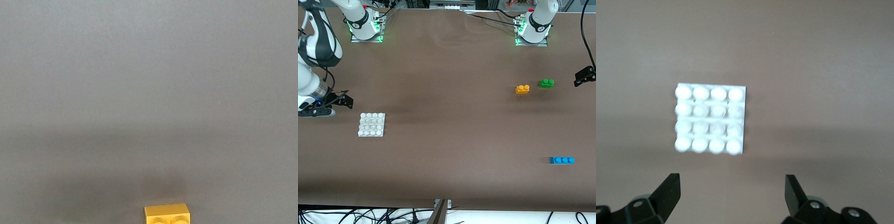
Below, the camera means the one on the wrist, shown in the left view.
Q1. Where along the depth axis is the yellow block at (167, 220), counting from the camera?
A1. The yellow block at (167, 220) lies at roughly 54.6 centimetres from the camera.

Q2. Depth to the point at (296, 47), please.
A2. From where the picture was taken, the point at (296, 47) is about 56.1 centimetres away.

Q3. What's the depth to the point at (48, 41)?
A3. The point at (48, 41) appears at a camera distance of 52.9 centimetres.

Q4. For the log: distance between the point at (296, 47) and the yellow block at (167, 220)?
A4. The 3D distance between the point at (296, 47) and the yellow block at (167, 220) comes to 30.8 centimetres.

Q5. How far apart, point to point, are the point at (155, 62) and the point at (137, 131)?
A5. As the crow flies, the point at (155, 62) to the point at (137, 131) is 10.2 centimetres.

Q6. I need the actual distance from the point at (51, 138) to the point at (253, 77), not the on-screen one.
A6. A string stretched from the point at (51, 138) to the point at (253, 77) would measure 30.5 centimetres.

